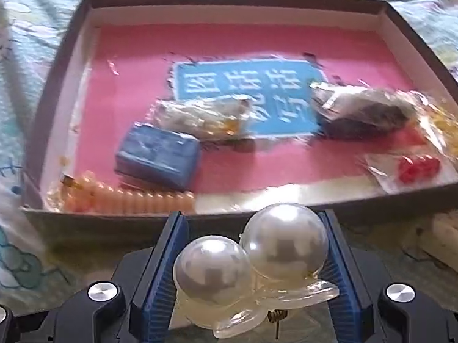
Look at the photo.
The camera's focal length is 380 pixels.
The distance from the camera to the blue case is 0.199 m.
The estimated length of the blue case is 0.044 m.
The span of the blue case from edge to edge is 0.031 m.
